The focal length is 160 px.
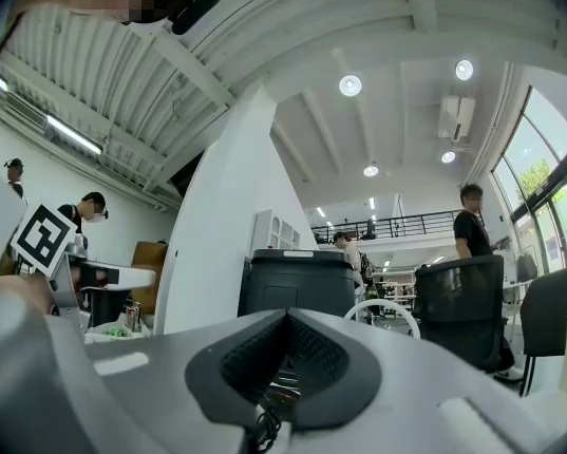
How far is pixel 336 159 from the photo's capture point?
19.680ft

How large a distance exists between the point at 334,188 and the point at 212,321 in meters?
7.051

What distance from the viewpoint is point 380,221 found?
5820 mm

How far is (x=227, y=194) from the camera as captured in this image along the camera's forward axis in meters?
0.696

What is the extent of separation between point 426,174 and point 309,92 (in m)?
5.296

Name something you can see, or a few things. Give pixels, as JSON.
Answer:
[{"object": "cord", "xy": [269, 430]}]

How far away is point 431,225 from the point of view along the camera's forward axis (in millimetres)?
4680

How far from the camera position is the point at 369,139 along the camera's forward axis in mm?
4878

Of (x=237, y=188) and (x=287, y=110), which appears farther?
(x=287, y=110)

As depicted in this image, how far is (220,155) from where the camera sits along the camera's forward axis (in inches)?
31.06

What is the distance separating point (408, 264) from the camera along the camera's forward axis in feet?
19.705

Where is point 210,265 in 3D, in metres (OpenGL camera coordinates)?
(-0.288, -0.151, -0.591)

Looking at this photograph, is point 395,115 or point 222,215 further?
point 395,115

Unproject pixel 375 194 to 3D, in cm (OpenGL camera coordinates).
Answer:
(385.8, 136.9, -610.5)

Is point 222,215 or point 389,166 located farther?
point 389,166

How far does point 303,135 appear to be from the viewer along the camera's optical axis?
541.0 cm

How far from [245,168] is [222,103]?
41.71 inches

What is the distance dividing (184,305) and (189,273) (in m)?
0.129
